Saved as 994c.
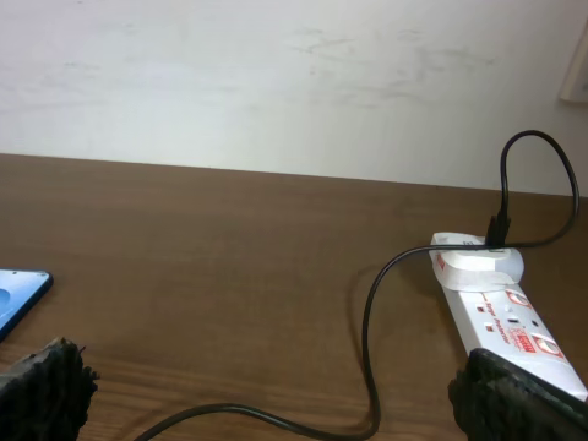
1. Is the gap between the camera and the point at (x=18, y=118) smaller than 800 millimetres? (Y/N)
Y.
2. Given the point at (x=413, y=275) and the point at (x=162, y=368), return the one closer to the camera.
The point at (x=162, y=368).
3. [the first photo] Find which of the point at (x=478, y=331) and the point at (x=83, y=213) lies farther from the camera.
The point at (x=83, y=213).
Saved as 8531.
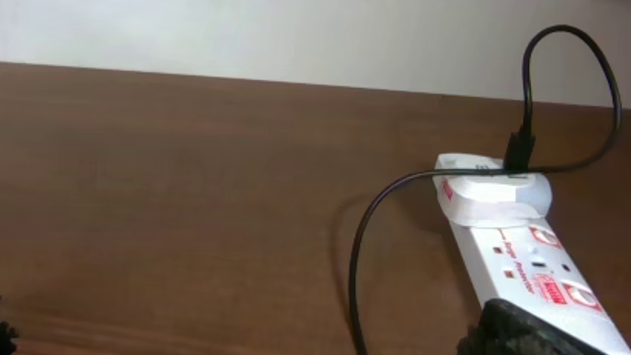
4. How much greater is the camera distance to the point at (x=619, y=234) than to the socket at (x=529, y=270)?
93 millimetres.
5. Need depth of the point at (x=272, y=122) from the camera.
525 millimetres.
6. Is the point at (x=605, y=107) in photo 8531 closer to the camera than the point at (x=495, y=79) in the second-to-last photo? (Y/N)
N.
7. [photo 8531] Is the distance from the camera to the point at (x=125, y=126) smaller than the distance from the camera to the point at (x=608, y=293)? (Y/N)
N.
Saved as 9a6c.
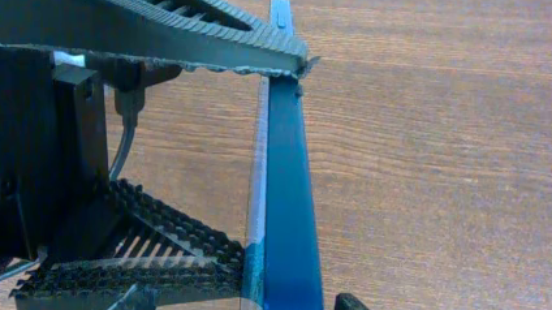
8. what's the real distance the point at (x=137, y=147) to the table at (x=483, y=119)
299 millimetres.
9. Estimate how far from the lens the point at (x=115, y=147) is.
365 millimetres.
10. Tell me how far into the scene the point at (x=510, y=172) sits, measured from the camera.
354 millimetres.
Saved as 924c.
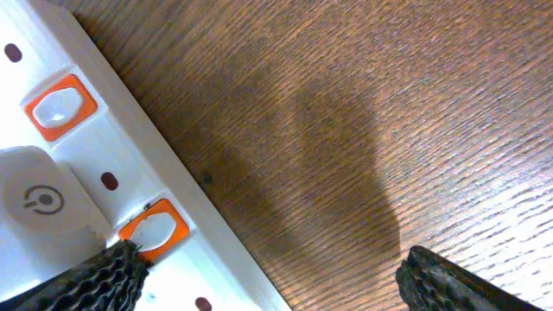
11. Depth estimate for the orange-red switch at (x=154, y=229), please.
99 millimetres.
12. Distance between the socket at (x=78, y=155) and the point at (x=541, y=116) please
153 millimetres.
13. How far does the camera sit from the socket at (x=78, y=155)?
97 millimetres.
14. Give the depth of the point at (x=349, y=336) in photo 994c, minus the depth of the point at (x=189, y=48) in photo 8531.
-254 millimetres.
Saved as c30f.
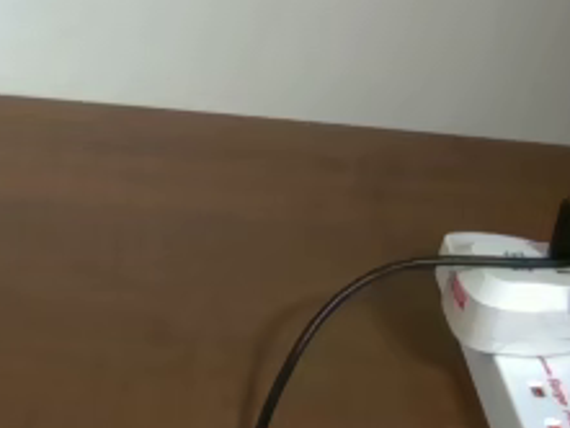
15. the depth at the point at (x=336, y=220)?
510 millimetres.
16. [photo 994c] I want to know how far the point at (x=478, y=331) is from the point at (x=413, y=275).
108 millimetres.
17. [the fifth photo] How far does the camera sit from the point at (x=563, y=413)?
344 millimetres.
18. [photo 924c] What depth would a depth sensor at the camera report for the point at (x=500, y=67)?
87 millimetres.
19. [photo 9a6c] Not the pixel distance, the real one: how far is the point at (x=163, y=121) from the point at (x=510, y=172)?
294 millimetres.
